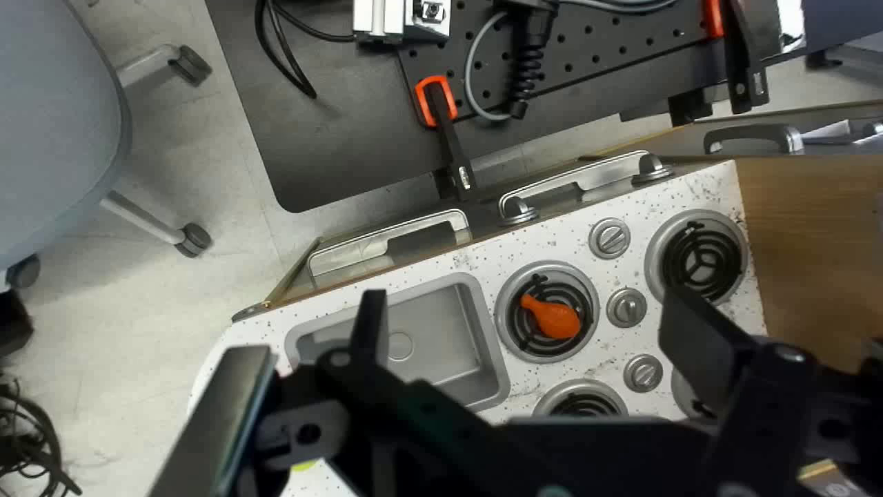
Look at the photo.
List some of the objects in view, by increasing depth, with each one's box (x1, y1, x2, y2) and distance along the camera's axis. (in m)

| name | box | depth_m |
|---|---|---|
| orange and black clamp | [415, 76, 477, 200] | 0.416 |
| orange and black clamp | [718, 0, 770, 115] | 0.448 |
| orange toy drumstick | [520, 294, 581, 340] | 0.593 |
| gray stove knob | [588, 217, 631, 260] | 0.617 |
| black stove burner | [506, 273, 593, 358] | 0.619 |
| black stove burner | [661, 222, 742, 302] | 0.626 |
| gray stove knob | [606, 288, 647, 328] | 0.635 |
| gray stove knob | [501, 197, 539, 226] | 0.645 |
| gray stove knob | [631, 154, 674, 186] | 0.650 |
| black stove burner | [550, 393, 622, 417] | 0.654 |
| gray office chair | [0, 0, 211, 291] | 0.655 |
| gray stove knob | [624, 354, 663, 393] | 0.658 |
| gray plastic sink | [285, 273, 510, 411] | 0.698 |

